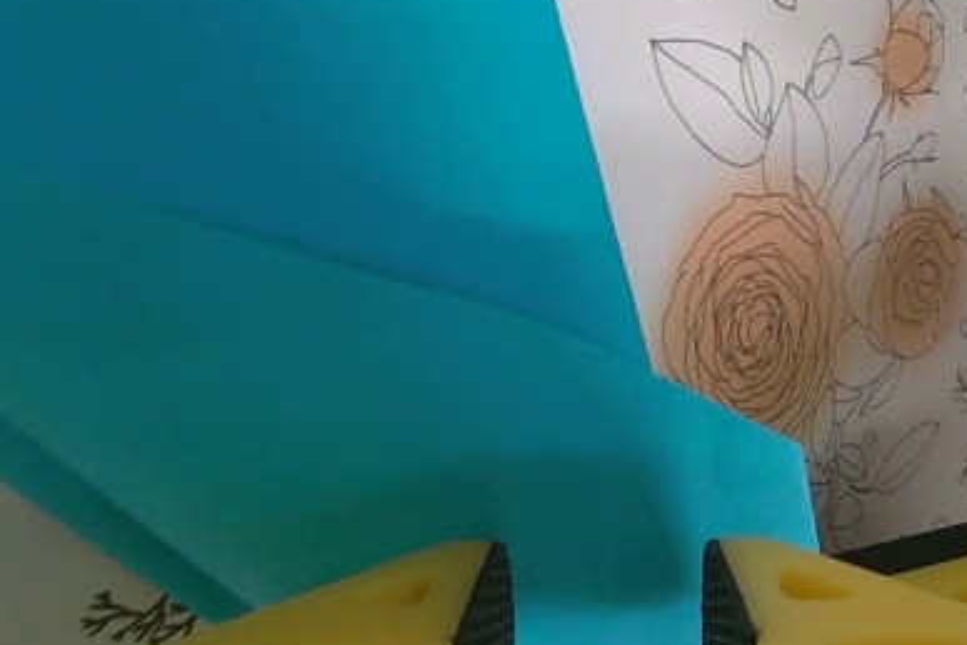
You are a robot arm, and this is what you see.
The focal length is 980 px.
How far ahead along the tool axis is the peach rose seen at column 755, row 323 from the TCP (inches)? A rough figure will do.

2 inches

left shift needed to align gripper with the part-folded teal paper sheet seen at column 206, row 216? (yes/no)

yes

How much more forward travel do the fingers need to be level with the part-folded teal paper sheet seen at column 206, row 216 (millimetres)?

7 millimetres

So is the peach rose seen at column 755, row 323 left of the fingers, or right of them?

right

